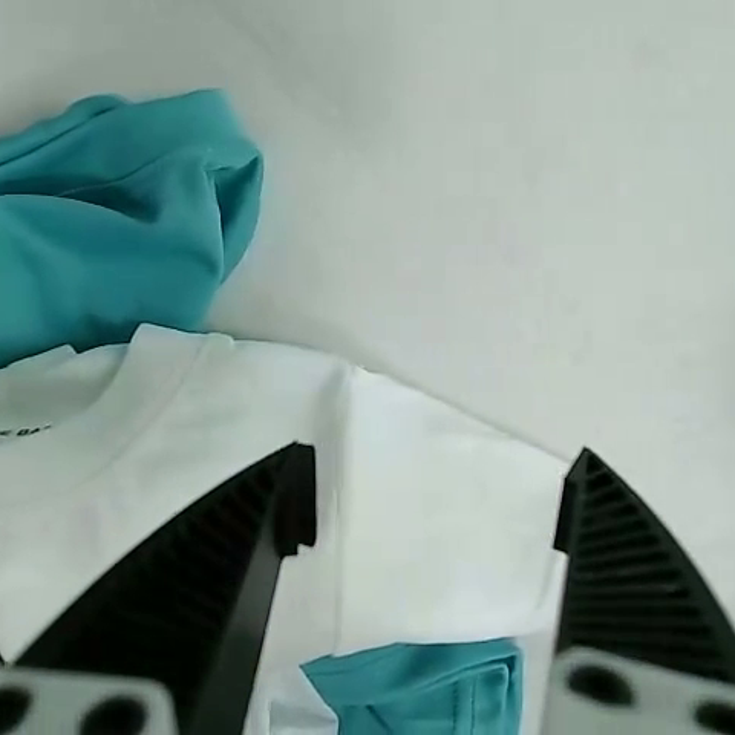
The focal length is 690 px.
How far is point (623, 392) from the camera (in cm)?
23.5
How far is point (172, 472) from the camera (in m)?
0.200
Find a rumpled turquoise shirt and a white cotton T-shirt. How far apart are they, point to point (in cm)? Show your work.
Rumpled turquoise shirt: at (58, 231), depth ≈ 20.8 cm
White cotton T-shirt: at (88, 458), depth ≈ 19.3 cm
Offset across the image ≈ 6.8 cm
Depth offset = 20.8 − 19.3 = 1.5 cm
Total distance = √(offset across the image² + depth offset²) = √(6.8² + 1.5²) = 7.0 cm
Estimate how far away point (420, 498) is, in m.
0.239
